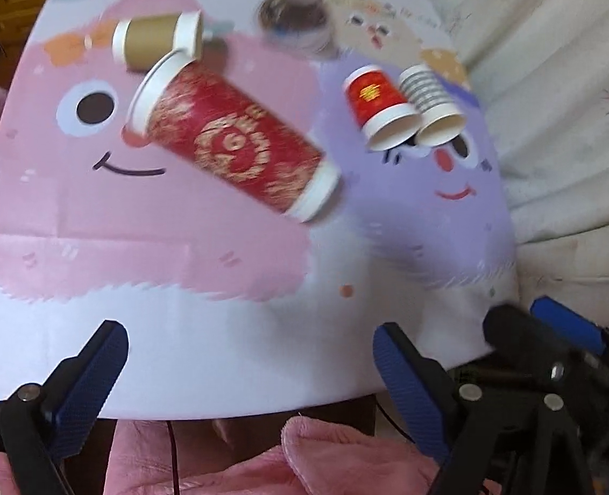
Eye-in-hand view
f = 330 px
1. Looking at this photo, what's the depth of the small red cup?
14.1 in
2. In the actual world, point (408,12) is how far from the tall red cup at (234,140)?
22.6 in
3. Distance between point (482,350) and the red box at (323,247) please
not in this picture
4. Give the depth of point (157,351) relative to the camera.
11.1 in
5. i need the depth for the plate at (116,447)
can't see any plate
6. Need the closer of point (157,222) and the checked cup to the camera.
point (157,222)
